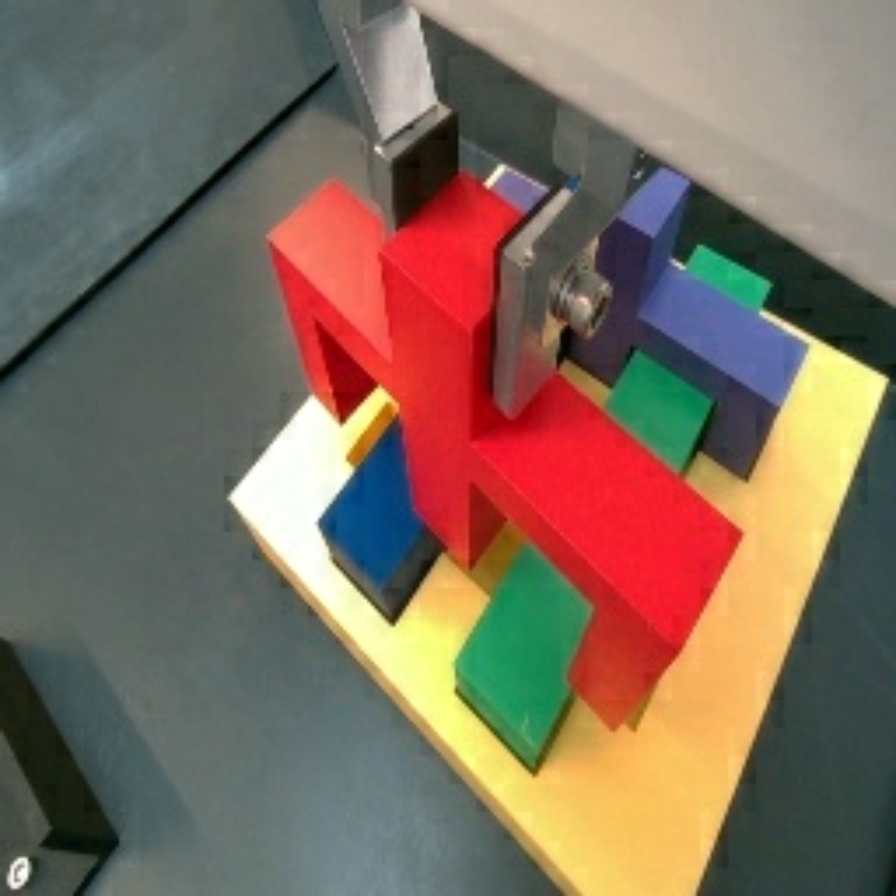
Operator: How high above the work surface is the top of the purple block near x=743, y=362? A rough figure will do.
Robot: 10 cm.
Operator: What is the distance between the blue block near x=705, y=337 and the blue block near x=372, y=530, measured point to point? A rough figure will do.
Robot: 15 cm.
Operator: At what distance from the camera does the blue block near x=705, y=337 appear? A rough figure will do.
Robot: 23 cm.
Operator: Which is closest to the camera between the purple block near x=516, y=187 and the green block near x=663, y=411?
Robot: The green block.
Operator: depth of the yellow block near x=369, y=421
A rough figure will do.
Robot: 28 cm.
